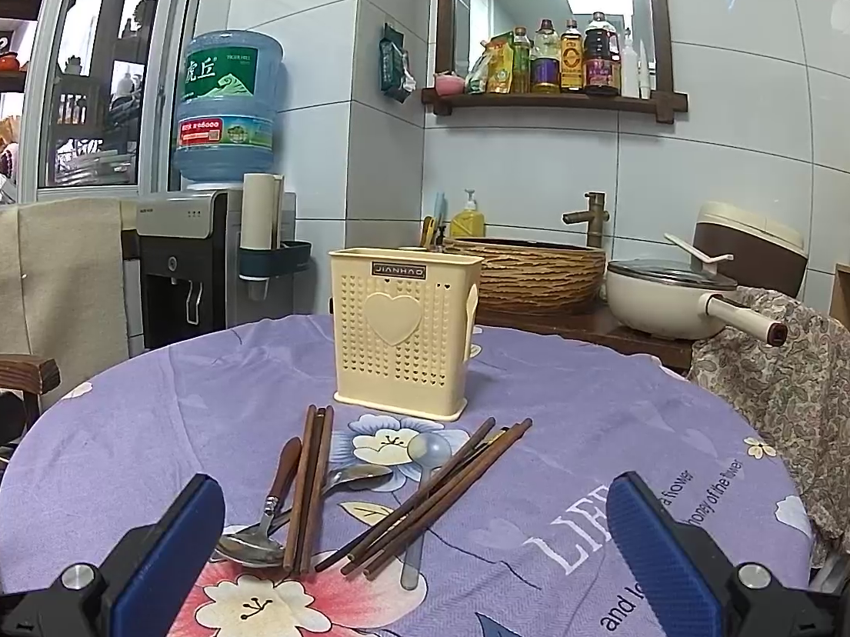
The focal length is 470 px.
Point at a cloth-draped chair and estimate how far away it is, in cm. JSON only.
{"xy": [791, 381], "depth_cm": 67.3}
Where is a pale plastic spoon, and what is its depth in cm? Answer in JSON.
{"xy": [428, 449], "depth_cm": 39.8}
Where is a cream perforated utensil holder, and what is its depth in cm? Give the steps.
Pixel: (404, 335)
Endpoints: (334, 326), (471, 339)
Size in the image = √((471 - 334)² + (339 - 326)²) = 138 px
Physical size ≈ 13.8 cm
Distance from the camera = focal length · physical size / size in the image = 470 · 13.8 / 138 = 47.0 cm
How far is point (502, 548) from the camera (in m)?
0.263
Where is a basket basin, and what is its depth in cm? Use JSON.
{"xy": [529, 277], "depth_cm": 93.2}
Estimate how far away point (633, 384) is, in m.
0.521
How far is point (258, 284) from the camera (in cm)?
103.3
